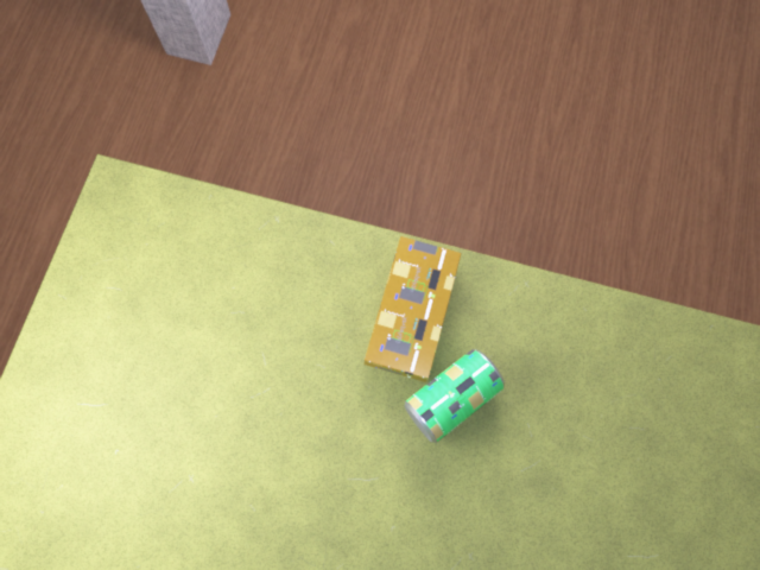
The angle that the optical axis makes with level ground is 75°.
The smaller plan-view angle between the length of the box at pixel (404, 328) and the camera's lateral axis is 74°.
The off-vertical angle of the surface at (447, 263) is 90°.
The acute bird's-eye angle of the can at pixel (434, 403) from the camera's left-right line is 37°.
